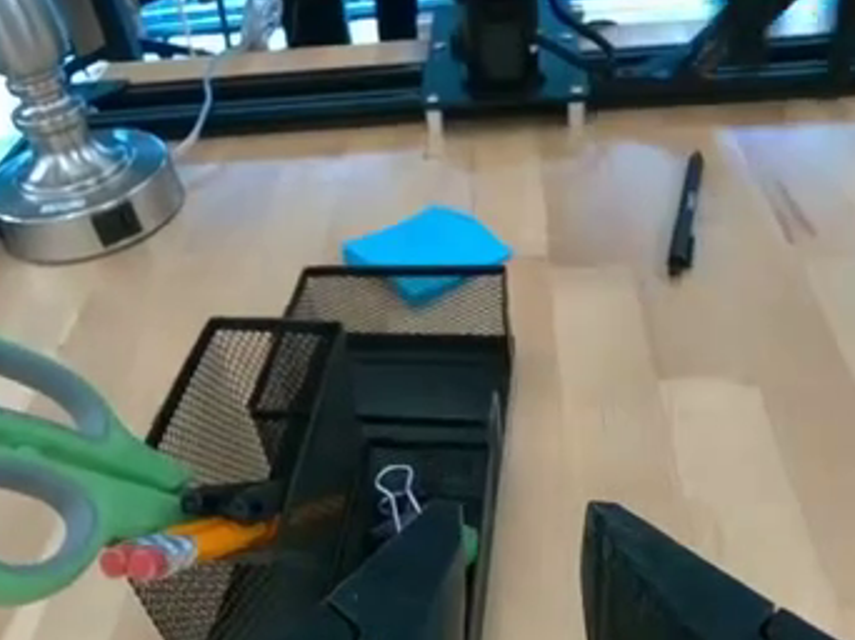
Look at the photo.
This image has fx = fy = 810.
Panning which way, left or right, would be sensible if you want the black pen at (678, 258) centred in the shot?
right
Which way should a wrist camera swing, right or left, to re-center its view from the black pen at (678, 258) to the green scissors at (83, 468)?
left
Looking from the bottom of the picture upward, is the green scissors at (83, 468) seen later than the black pen at (678, 258)?
no
Of the two sideways gaps around the green scissors at (83, 468), is the gap to the left border the larger one?
no
